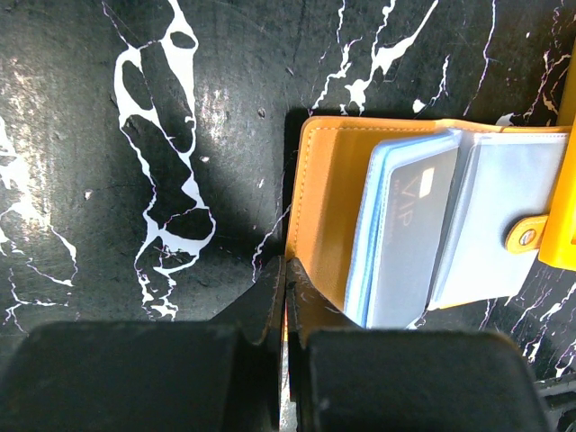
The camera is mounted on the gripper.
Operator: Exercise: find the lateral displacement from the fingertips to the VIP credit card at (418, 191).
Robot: My estimate is 2.0 in right.
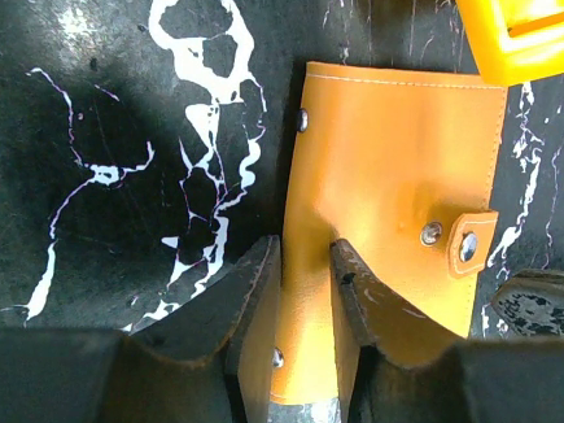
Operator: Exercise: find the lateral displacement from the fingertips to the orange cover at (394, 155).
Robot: My estimate is 1.1 in right.
